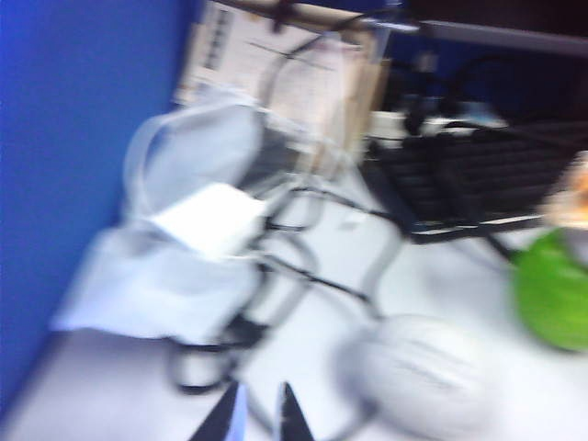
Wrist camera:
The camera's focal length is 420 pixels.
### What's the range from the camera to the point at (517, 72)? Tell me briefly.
Estimated at 59.8 centimetres.

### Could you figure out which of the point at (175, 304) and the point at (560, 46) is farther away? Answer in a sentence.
I think the point at (560, 46).

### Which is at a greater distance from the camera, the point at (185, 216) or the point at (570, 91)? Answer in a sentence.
That would be the point at (570, 91).

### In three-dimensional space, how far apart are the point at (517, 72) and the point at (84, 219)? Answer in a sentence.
It's about 59.6 centimetres.

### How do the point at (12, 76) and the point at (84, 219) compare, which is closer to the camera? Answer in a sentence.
The closer one is the point at (12, 76).

